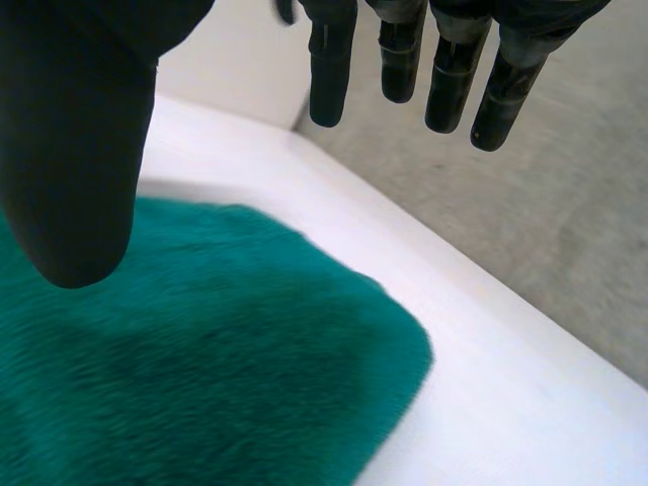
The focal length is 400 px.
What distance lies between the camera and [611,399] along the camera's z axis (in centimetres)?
44.9

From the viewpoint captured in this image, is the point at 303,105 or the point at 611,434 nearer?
the point at 611,434

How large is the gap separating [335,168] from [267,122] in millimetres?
194

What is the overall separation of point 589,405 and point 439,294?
0.617 feet

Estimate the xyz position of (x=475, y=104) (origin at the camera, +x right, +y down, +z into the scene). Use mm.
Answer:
(258, -225, 661)

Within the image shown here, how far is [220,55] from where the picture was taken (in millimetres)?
707

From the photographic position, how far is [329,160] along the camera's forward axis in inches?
32.32

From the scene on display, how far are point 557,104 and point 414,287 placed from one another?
0.369 m

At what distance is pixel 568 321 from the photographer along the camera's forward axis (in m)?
0.575

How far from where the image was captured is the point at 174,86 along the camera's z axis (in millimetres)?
683

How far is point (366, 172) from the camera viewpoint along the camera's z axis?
2.642 feet

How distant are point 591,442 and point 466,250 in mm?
357

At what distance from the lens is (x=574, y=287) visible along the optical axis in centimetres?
57.1

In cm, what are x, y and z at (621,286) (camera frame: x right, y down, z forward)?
(40.8, 6.3, 53.6)

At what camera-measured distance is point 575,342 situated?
21.73 inches

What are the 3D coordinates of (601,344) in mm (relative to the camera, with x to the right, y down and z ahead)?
(391, 146, 549)

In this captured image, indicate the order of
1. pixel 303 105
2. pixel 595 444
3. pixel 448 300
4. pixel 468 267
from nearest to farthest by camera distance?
pixel 595 444
pixel 448 300
pixel 468 267
pixel 303 105

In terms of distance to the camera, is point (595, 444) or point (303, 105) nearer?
point (595, 444)

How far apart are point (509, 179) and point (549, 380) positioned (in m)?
0.324

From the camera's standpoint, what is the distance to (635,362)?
0.526 m

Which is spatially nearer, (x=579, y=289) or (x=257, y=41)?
(x=579, y=289)

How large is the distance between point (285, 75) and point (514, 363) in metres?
0.677

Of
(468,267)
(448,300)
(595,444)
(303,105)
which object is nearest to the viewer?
(595,444)
